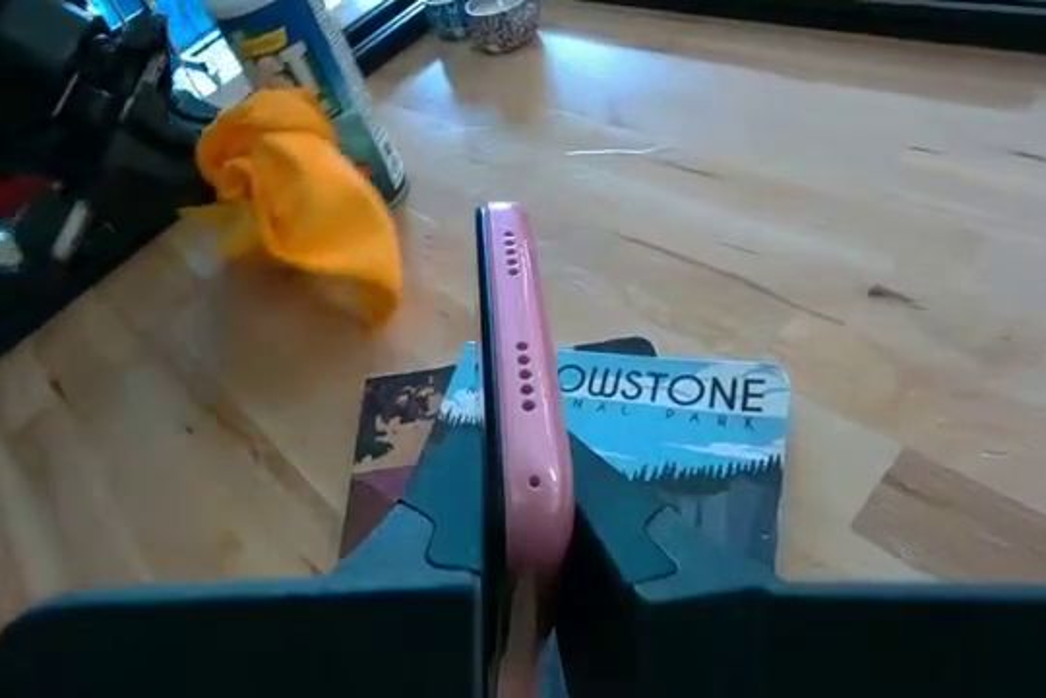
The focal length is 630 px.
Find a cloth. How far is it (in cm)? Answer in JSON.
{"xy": [299, 210], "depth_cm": 34.5}
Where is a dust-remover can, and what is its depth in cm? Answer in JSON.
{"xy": [281, 31], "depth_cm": 34.9}
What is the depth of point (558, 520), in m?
0.072
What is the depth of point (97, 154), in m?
0.351
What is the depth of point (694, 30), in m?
0.477
